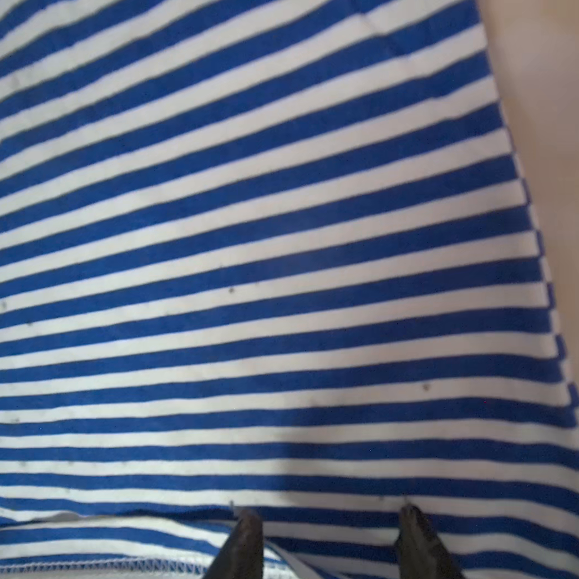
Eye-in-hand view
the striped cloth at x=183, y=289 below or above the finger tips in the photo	Above
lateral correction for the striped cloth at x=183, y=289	Left
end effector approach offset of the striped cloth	35 mm
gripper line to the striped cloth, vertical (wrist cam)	47 mm up
